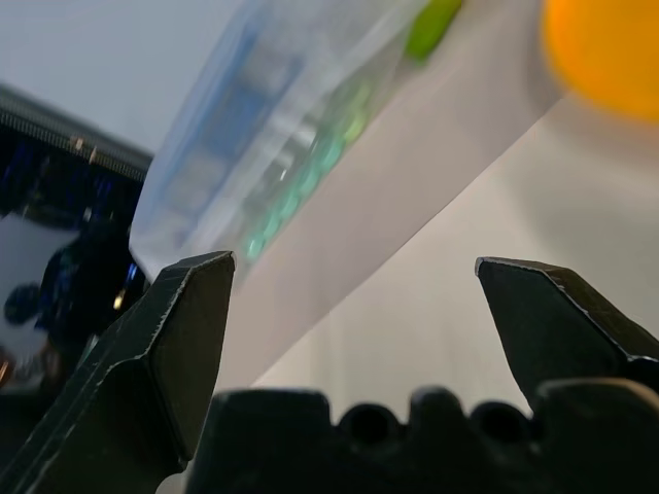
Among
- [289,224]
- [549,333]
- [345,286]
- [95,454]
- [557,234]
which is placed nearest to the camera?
[95,454]

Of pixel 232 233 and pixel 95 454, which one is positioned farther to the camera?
pixel 232 233

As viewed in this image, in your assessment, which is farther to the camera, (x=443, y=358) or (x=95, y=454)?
(x=443, y=358)

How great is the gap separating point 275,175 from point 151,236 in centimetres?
14.0

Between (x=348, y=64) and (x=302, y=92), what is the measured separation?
0.179ft

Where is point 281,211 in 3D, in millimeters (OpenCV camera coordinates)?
(-45, -32, 410)

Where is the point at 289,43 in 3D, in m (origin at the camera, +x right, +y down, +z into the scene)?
(-0.028, -0.151, 0.310)

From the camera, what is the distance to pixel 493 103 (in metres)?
0.247

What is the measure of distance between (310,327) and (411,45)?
0.745 ft

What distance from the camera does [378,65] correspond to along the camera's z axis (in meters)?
0.308

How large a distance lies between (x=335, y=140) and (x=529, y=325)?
30.7cm

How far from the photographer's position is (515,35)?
256 mm

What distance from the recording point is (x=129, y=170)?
844mm

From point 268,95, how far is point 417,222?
17.0 cm

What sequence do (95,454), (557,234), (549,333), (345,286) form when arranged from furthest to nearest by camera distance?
(345,286) > (557,234) > (549,333) > (95,454)

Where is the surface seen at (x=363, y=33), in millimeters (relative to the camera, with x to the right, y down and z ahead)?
(25, -141, 275)

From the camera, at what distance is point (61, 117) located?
2.574 feet

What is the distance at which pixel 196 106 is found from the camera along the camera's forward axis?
1.187 feet

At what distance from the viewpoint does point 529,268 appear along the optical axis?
3.19 inches

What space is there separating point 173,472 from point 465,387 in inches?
5.98

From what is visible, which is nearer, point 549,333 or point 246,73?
point 549,333

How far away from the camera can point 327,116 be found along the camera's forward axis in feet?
1.163

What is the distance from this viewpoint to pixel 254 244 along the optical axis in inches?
17.01
